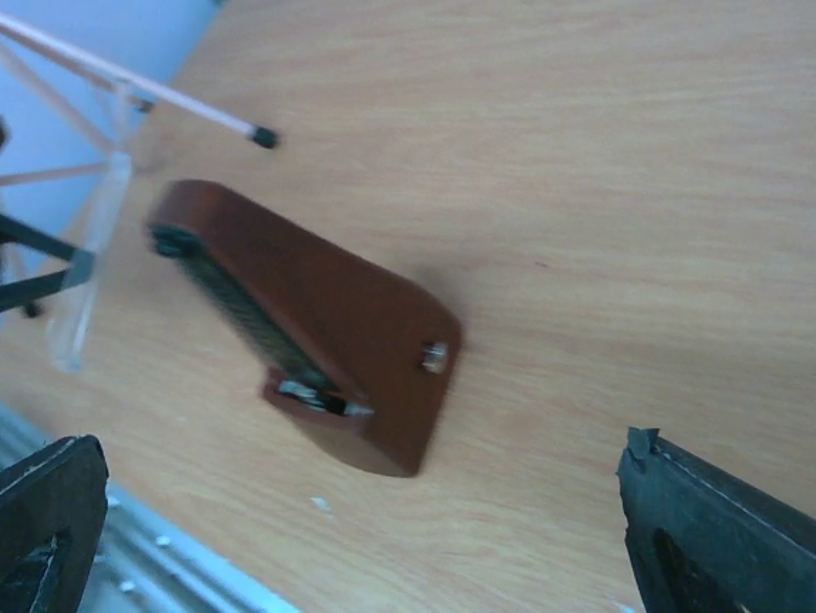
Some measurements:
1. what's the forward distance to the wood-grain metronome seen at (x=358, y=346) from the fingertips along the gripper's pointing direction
16.5cm.
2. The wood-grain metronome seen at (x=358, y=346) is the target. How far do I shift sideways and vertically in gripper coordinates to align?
Left 0.1cm / down 8.6cm.
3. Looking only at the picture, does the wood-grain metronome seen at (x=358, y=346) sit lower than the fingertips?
No.
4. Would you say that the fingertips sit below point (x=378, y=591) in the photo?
No.
